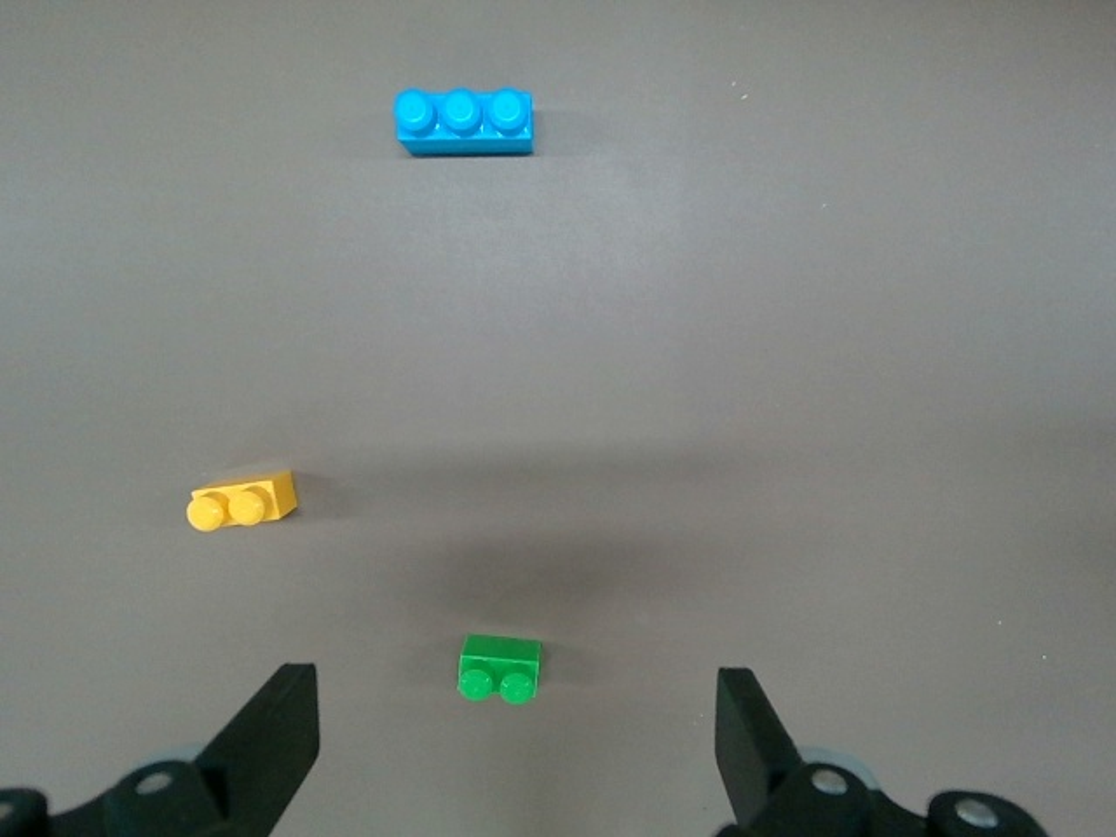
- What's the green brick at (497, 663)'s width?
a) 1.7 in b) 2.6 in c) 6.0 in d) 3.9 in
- a
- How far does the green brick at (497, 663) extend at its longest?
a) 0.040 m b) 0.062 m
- b
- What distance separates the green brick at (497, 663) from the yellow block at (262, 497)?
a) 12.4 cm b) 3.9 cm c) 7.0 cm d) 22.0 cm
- d
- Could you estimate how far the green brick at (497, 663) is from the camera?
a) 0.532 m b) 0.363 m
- a
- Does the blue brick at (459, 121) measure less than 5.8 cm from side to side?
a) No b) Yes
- b
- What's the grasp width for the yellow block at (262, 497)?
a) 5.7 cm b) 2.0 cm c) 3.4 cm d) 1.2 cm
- c
